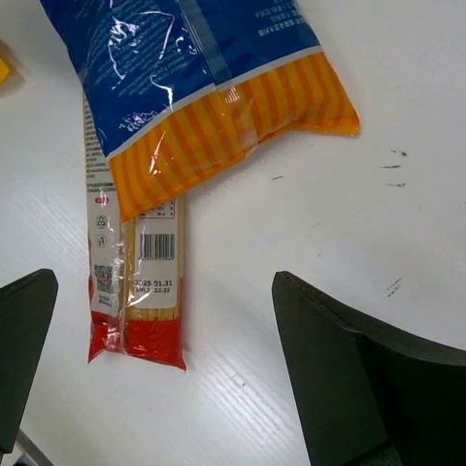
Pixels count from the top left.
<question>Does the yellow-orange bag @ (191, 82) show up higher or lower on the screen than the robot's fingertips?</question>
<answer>higher</answer>
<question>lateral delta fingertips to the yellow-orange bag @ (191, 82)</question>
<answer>right 14 millimeters</answer>
